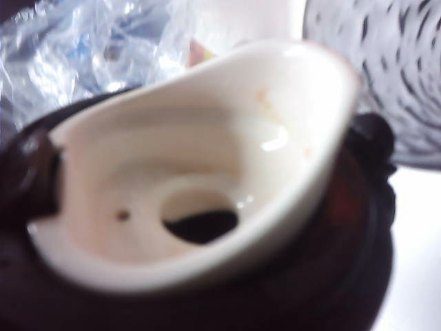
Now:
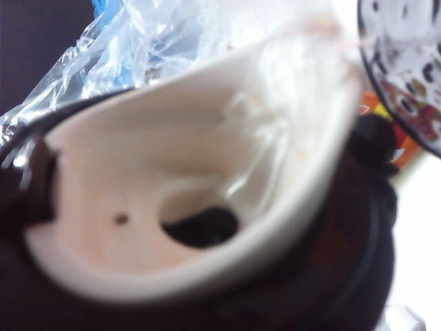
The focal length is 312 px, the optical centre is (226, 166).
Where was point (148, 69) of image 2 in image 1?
[108, 46]
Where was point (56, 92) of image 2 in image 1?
[8, 50]
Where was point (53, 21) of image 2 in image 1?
out of view
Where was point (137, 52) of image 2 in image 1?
[100, 25]
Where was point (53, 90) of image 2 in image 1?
[4, 48]
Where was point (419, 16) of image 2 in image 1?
[351, 37]
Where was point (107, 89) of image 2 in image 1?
[62, 57]
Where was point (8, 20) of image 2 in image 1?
out of view
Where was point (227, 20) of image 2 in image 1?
[193, 14]
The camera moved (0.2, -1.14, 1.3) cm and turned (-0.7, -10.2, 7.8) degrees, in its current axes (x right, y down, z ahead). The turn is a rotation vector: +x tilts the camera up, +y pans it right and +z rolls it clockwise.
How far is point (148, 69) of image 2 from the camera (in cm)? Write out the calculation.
Match in image 1: (108, 46)
Lens distortion: small
Without the rotation = (108, 46) rotated by (0.7, 10.2, -7.8) degrees = (153, 61)
Shift in y = 61 − 69 = -8 px, too small to triangulate
Depth ≈ 23.6 cm
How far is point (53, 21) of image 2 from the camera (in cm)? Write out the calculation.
Match in image 1: out of view, so can't triangulate
Depth ≈ 49.5 cm
